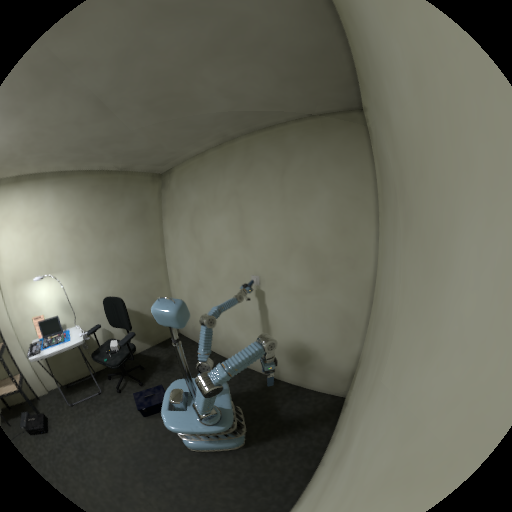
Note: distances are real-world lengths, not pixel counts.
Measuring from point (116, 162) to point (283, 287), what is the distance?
87.47 inches

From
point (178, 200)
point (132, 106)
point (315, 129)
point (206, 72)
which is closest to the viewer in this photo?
point (206, 72)

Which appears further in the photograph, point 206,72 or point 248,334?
point 248,334

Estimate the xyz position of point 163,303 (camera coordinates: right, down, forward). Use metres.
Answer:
(-0.458, 0.235, 0.818)

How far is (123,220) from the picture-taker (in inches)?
74.44

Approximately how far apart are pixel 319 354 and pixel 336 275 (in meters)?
0.75

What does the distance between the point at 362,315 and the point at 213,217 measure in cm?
160.9

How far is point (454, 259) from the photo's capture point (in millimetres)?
111

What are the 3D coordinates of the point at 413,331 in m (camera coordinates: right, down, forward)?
(0.259, 0.124, 0.208)

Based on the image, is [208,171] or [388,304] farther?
[208,171]

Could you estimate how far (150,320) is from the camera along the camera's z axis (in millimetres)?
2259

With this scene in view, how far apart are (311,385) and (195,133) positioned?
8.627 feet

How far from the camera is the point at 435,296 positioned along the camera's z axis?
0.15m

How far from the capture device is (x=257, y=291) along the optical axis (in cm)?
166.2

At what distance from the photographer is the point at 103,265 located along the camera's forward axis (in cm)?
169.7

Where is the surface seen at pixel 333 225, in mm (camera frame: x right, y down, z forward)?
(540, -212, 1202)

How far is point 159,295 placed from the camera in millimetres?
2402

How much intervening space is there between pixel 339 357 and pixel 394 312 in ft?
4.00

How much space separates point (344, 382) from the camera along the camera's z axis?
1300mm

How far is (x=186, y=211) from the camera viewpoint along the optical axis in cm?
204.3

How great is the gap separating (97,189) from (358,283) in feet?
9.22

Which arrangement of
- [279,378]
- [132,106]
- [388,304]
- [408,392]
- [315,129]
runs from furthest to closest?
[279,378]
[315,129]
[132,106]
[388,304]
[408,392]
